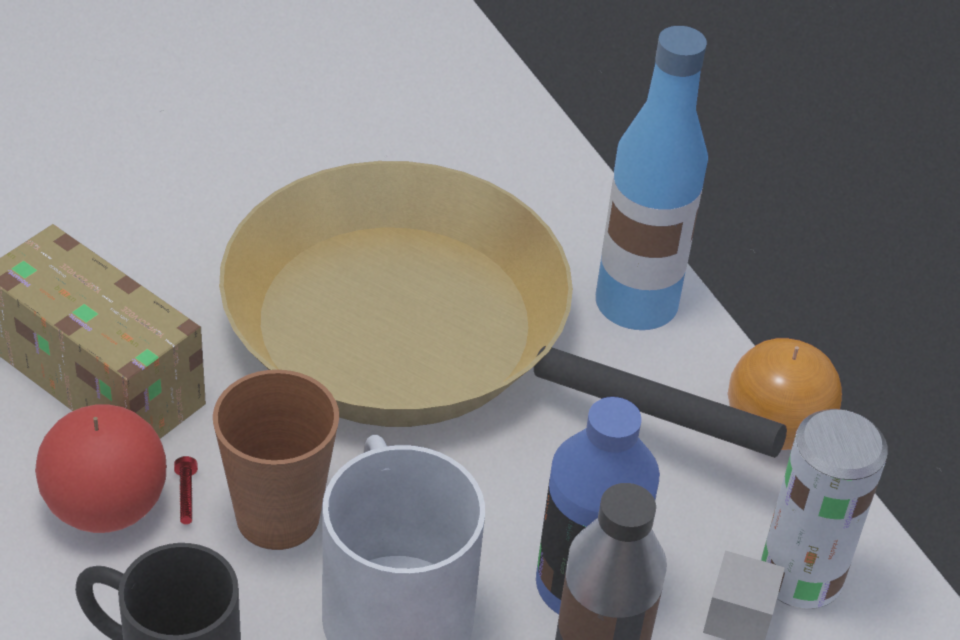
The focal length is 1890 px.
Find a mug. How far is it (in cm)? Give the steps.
Position in the image: (402, 531)
Opposite edges: (323, 537), (482, 537)
Apparent span = 482 - 323 = 159 px
True span ≈ 8.9 cm
Distance = focal length * true span / apparent span = 1890 * 8.9 / 159 = 105.8 cm
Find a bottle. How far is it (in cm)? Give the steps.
Position in the image: (655, 192)
Opposite edges: (614, 169), (702, 186)
Apparent span = sqrt((702 - 614)^2 + (186 - 169)^2) = 90 px
True span ≈ 5.9 cm
Distance = focal length * true span / apparent span = 1890 * 5.9 / 90 = 123.9 cm
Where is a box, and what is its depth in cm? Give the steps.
Position in the image: (97, 333)
Opposite edges: (56, 398), (136, 282)
Apparent span = sqrt((136 - 56)^2 + (398 - 282)^2) = 141 px
True span ≈ 9.7 cm
Distance = focal length * true span / apparent span = 1890 * 9.7 / 141 = 130.0 cm
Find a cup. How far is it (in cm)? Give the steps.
Position in the image: (276, 431)
Opposite edges: (276, 370), (276, 549)
Apparent span = 549 - 370 = 179 px
True span ≈ 11.3 cm
Distance = focal length * true span / apparent span = 1890 * 11.3 / 179 = 119.3 cm
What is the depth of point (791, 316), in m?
2.206
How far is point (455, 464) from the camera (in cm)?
109.2
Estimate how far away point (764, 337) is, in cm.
217.9
